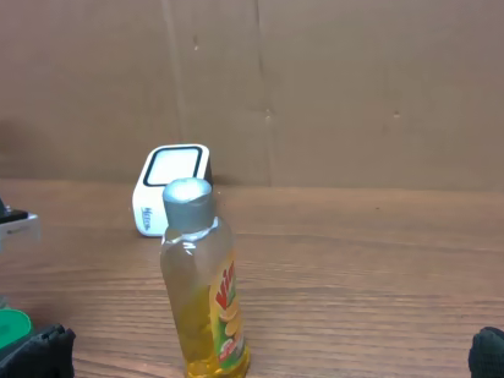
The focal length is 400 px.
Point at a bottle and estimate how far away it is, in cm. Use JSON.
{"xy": [196, 251], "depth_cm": 24.9}
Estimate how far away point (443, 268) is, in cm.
42.1
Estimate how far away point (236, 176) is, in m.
0.664
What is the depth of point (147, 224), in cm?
51.3
